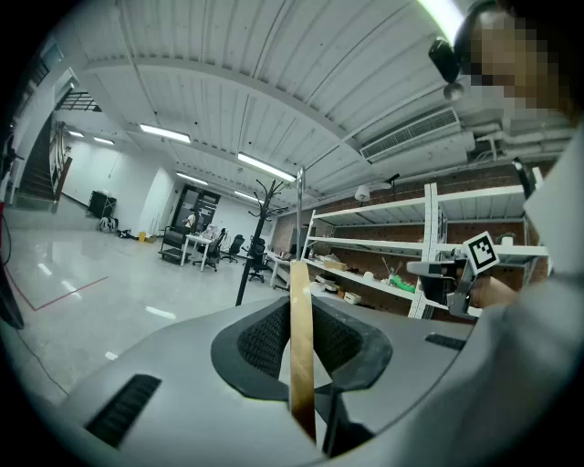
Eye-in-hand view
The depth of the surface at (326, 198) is 3.6 m.
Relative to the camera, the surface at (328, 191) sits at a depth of 3.7 m.
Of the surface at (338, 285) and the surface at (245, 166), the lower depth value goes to the surface at (338, 285).
